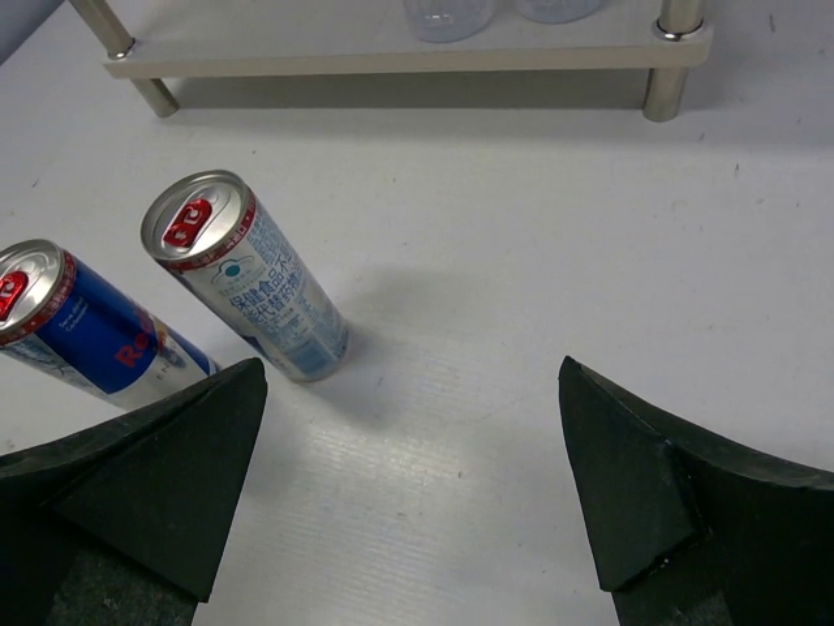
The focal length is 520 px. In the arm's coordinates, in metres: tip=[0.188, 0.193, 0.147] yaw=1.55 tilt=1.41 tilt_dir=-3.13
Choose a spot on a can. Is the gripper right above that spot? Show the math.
Can: pixel (68, 322)
Going straight down, the gripper lands at: (483, 481)
Gap right in the image ≈ -0.165 m
Gap up in the image ≈ 0.050 m
Image right, in the arm's axes = (cos(yaw), sin(yaw)) = (cos(1.55), sin(1.55)) = (0.021, 1.000)
Image up, in the arm's axes = (-sin(yaw), cos(yaw)) = (-1.000, 0.021)
Move = gap right × image right + gap up × image up = -0.165 × (0.021, 1.000) + 0.050 × (-1.000, 0.021) = (-0.053, -0.164) m
New position = tip + move = (0.188, 0.193) + (-0.053, -0.164) = (0.135, 0.029) m
Length of the move = √((-0.053)² + (-0.164)²) = 0.172 m
Lined up (within 0.02 m)? 0.172 ≥ 0.02, so no
